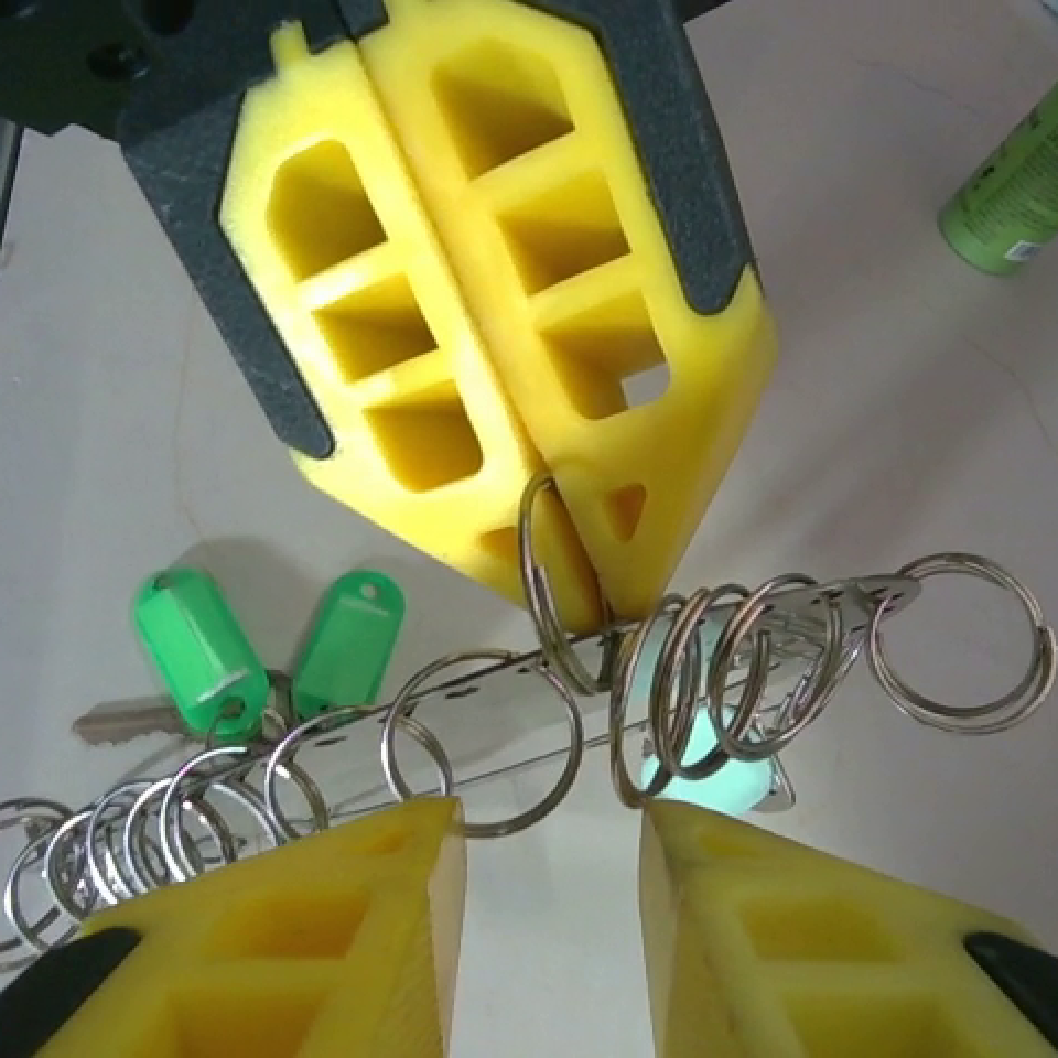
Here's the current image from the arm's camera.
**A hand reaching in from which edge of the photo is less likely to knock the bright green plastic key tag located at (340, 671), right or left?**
Right

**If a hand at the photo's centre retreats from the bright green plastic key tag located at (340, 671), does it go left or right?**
Right

